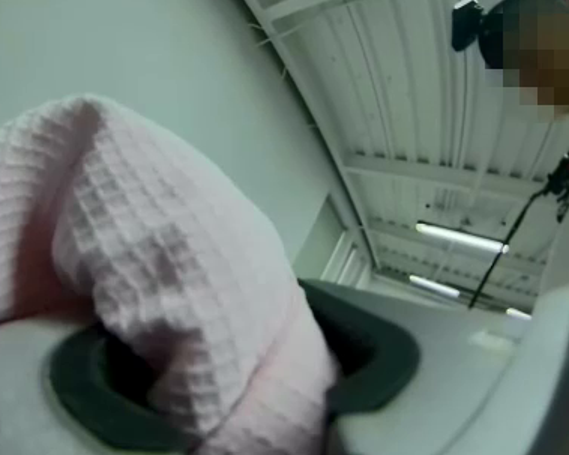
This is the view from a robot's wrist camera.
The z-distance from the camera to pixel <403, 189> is 122.1 inches.
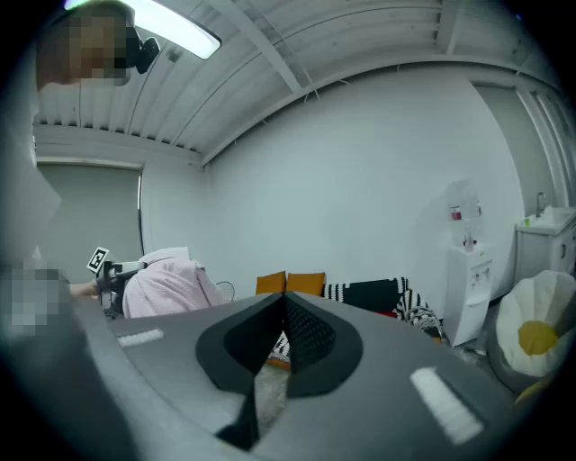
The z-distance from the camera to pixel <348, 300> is 43.5 inches.
